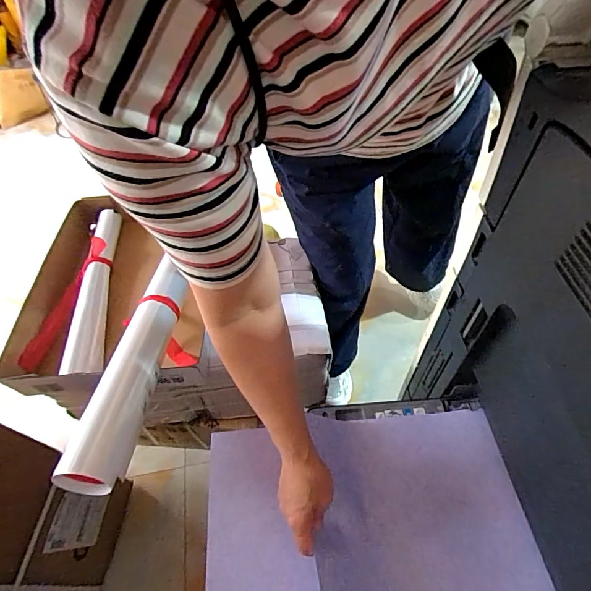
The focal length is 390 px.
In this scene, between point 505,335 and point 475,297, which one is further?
point 475,297

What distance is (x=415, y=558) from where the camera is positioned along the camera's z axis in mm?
521

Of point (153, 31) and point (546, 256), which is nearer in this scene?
point (153, 31)

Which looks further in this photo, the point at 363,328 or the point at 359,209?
the point at 363,328

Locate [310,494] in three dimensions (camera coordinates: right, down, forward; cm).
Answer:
(1.7, 22.9, 45.0)

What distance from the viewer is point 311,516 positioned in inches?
18.08

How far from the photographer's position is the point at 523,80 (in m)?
0.384

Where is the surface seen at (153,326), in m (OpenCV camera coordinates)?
(-0.229, 0.050, 0.627)

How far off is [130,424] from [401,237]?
0.757m

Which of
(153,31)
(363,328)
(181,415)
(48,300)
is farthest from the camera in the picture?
(363,328)

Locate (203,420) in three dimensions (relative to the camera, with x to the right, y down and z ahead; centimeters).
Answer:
(-20.7, 27.9, 87.5)

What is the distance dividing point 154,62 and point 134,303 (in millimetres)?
726

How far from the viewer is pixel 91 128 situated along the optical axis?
0.198m

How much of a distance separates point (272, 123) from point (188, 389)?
0.612m

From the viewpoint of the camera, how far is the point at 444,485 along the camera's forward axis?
0.580m

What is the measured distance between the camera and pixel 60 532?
757 millimetres

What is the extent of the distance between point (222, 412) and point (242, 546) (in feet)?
1.212

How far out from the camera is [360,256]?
734mm

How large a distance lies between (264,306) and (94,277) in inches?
22.32

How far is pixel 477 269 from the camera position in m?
0.509

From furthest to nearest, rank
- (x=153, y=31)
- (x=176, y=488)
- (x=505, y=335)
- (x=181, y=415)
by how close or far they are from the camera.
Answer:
(x=176, y=488), (x=181, y=415), (x=505, y=335), (x=153, y=31)

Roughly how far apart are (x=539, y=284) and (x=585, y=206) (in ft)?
0.291

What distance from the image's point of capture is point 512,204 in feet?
1.379
